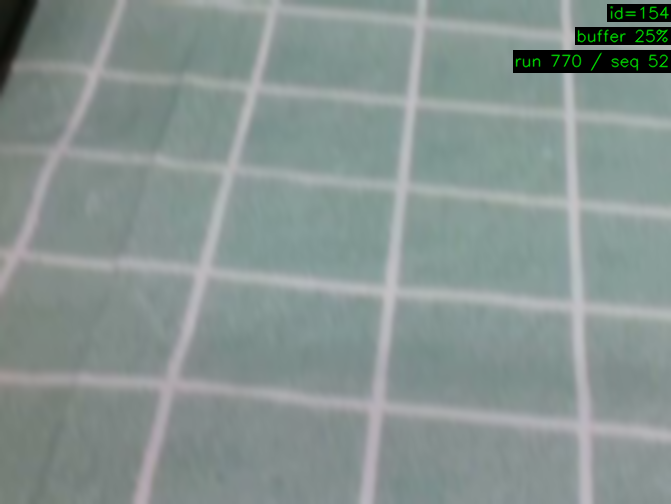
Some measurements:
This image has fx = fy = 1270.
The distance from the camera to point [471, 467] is 28 cm.
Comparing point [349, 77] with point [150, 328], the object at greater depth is point [349, 77].
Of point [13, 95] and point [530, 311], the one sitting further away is point [13, 95].
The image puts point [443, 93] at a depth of 37 cm.
